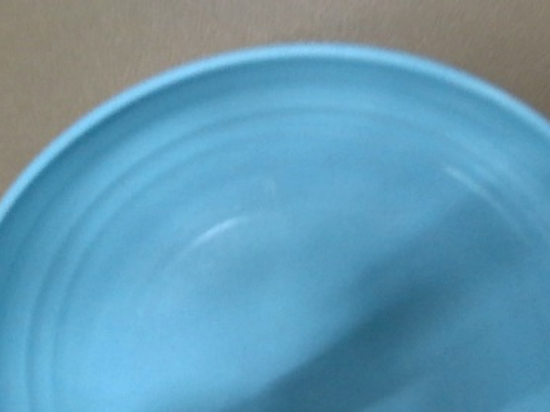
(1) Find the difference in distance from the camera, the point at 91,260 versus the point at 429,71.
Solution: 2.3 centimeters
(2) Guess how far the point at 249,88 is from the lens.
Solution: 14.8 centimeters
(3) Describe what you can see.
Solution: A light blue plate or shallow dish fills most of the view, cut off by the sides and bottom of the image. It looks empty, with faint rings around its inside, a couple of shiny highlights and a dark shadow across the lower right. Behind it is a plain brown surface, and the whole picture is rather blurry.
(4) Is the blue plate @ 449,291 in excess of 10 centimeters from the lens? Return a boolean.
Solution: true
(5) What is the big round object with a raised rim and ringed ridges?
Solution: It looks like a plate or shallow dish.
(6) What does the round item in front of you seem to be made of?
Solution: Glazed ceramic or smooth plastic
